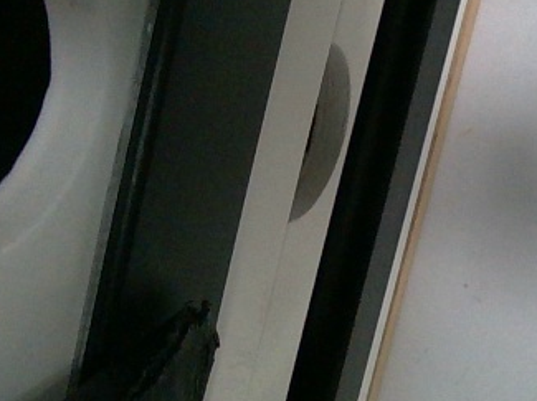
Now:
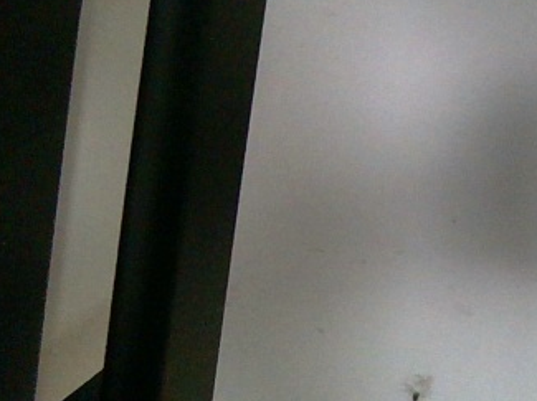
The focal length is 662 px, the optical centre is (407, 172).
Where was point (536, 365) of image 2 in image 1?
out of view
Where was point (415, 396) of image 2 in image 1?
out of view
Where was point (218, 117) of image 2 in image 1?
on the gripper
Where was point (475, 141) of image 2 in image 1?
out of view
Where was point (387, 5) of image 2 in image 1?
out of view
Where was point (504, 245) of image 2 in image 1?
out of view
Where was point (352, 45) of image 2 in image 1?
out of view
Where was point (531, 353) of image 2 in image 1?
out of view
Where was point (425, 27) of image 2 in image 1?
out of view
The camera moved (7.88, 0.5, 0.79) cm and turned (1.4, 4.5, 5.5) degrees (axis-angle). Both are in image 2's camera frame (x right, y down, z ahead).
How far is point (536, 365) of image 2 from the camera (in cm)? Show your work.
Match in image 1: out of view, so can't triangulate
Depth by eye ≈ 22.2 cm
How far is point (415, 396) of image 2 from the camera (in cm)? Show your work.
Match in image 1: out of view, so can't triangulate
Depth by eye ≈ 23.0 cm
